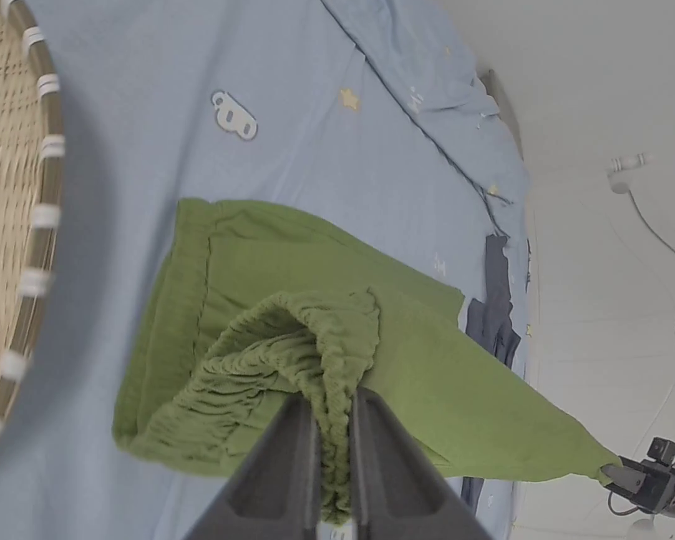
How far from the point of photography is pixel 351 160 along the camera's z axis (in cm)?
38.0

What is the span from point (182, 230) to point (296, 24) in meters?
0.299

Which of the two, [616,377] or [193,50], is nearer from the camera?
[193,50]

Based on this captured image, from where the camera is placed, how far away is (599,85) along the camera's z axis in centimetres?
120.3

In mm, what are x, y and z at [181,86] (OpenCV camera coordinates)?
(-128, -146, 220)

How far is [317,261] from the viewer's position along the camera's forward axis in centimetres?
30.6

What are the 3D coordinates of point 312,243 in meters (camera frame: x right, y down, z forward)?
(-0.023, -0.025, 0.307)

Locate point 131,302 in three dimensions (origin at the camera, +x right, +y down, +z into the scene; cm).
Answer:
(-13.4, 2.4, 19.1)

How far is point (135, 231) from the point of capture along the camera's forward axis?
195 mm

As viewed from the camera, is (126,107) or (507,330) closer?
(126,107)

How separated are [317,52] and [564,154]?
4.601 feet

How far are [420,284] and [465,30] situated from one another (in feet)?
4.614

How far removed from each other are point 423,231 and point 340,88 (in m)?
0.252

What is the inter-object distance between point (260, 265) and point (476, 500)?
0.691 metres

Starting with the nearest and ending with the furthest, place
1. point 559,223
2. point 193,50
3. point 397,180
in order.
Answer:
point 193,50, point 397,180, point 559,223

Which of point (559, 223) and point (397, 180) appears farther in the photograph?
point (559, 223)

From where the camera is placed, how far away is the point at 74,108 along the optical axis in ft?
0.523

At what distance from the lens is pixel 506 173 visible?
76.9 centimetres

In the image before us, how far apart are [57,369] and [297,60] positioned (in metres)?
0.369

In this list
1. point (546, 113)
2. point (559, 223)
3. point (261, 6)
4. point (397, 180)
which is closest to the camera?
point (261, 6)

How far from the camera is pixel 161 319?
193 millimetres

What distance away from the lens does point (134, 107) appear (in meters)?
0.191

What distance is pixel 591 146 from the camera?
114.7 cm
